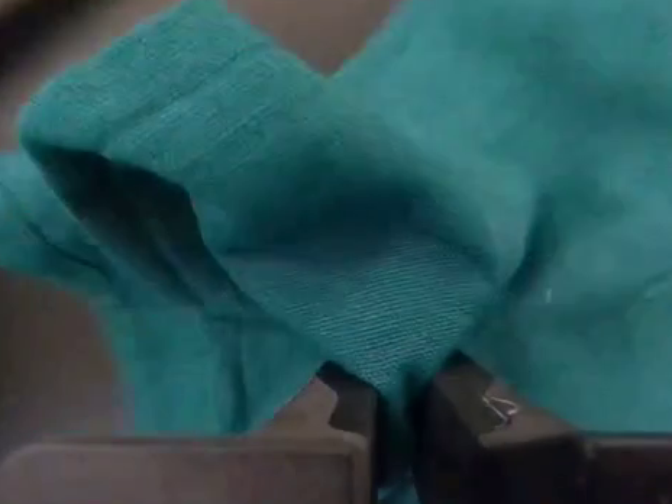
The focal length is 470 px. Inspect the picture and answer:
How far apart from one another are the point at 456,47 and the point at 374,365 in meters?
0.093

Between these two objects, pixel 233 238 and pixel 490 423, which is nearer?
pixel 490 423

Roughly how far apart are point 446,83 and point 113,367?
13.2cm

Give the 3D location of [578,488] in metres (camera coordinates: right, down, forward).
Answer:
(0.019, 0.018, 0.035)

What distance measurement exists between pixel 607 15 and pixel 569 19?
0.039 feet

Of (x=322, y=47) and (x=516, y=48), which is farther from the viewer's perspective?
(x=322, y=47)

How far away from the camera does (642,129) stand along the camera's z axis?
12.8 cm

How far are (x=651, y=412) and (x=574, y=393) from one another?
0.072 ft

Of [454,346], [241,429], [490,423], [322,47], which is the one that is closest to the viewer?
[490,423]

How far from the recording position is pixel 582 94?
127 mm

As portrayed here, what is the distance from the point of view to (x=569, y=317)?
117 millimetres

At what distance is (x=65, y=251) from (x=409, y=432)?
3.57 inches

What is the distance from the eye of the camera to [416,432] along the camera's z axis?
3.12 inches

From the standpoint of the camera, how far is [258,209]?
91 millimetres

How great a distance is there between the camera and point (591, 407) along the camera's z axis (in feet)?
0.380

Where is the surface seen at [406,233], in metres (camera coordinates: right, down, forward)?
(0.014, -0.004, 0.092)

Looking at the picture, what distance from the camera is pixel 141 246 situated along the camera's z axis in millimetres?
112

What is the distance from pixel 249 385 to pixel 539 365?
0.072 meters

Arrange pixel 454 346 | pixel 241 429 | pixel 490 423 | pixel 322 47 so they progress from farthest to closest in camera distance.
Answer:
pixel 322 47, pixel 241 429, pixel 454 346, pixel 490 423

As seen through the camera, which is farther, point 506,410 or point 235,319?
point 235,319

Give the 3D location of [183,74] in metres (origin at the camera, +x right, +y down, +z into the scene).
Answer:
(-0.028, -0.032, 0.086)

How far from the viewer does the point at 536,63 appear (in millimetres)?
126

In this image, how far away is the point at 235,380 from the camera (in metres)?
0.116
